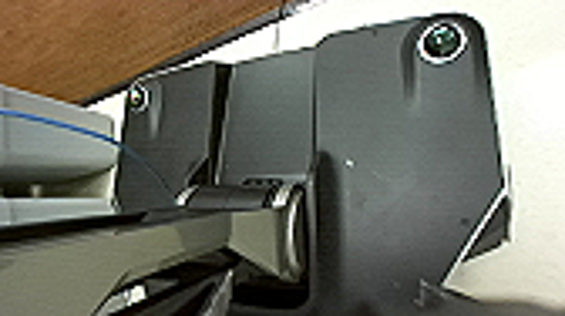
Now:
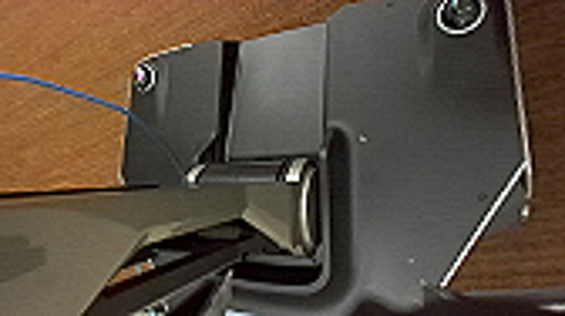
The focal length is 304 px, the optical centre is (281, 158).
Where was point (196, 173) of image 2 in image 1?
[186, 196]
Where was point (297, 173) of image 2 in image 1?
[284, 199]
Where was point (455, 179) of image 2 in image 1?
[439, 204]
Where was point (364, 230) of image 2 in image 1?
[352, 253]
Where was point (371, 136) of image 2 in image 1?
[357, 160]
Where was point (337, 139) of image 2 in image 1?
[324, 163]
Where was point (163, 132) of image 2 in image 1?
[155, 153]
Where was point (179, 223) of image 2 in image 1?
[163, 257]
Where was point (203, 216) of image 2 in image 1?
[188, 250]
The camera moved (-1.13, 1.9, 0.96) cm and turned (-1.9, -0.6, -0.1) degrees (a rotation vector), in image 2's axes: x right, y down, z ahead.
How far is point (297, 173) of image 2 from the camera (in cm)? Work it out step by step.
Same point in image 1: (284, 199)
Lens distortion: small
Corrected for the turn = (284, 199) rotated by (1.9, 0.6, 0.1) degrees = (287, 189)
Parallax in y = 189 - 173 = 16 px
Pixels from centre = 189 - 158 = 31 px
Depth = (focal length * move down - pixels from centre * move ahead) / parallax = (304 * 1.9 - 31 * 0.96) / 16 = (577.6 - 29.76) / 16 = 547.84 / 16 = 34.2 cm
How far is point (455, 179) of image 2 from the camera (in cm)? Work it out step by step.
Same point in image 1: (439, 204)
Lens distortion: small
Corrected for the turn = (439, 204) rotated by (1.9, 0.6, 0.1) degrees = (442, 194)
Parallax in y = 194 - 179 = 15 px
Pixels from centre = 194 - 158 = 36 px
Depth = (focal length * move down - pixels from centre * move ahead) / parallax = (304 * 1.9 - 36 * 0.96) / 15 = (577.6 - 34.56) / 15 = 543.04 / 15 = 36.2 cm
